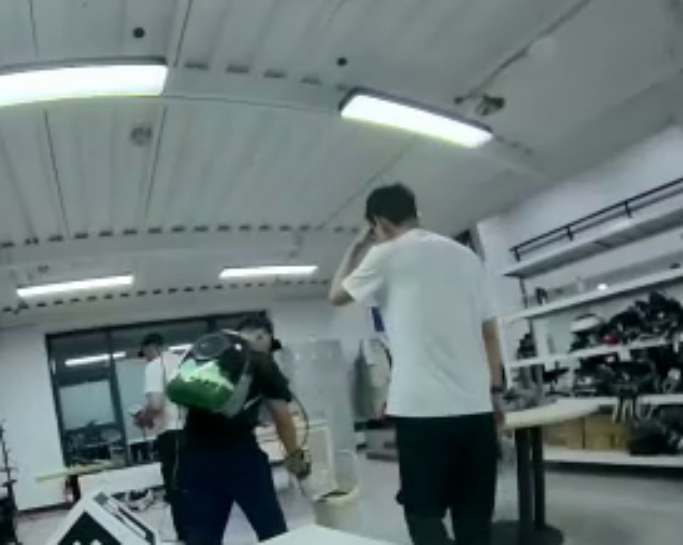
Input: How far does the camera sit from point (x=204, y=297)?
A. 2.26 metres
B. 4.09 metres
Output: B
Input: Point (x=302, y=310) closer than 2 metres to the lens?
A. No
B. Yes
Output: A
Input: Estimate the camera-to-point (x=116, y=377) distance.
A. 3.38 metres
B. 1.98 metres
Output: A
